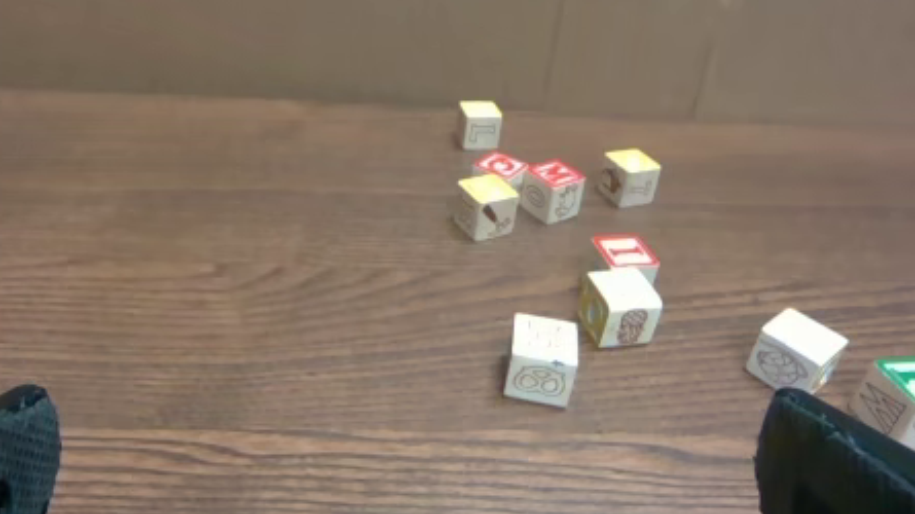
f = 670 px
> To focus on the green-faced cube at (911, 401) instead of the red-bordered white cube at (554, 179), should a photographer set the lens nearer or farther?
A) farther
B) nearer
B
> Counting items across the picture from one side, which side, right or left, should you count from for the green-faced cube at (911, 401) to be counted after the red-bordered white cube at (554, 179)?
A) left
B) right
A
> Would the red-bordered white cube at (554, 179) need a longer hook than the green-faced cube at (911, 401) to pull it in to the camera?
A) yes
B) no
A
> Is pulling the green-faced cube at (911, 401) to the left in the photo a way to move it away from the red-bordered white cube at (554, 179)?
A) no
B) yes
A
